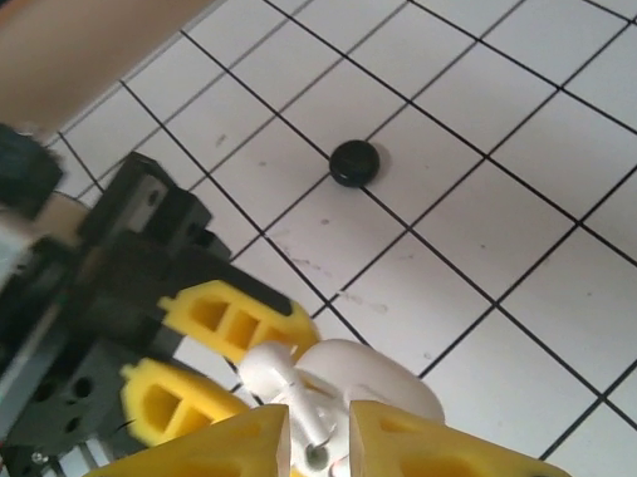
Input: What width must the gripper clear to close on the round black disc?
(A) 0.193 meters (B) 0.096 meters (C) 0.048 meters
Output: C
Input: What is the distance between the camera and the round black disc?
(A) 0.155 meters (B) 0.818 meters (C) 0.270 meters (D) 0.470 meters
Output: D
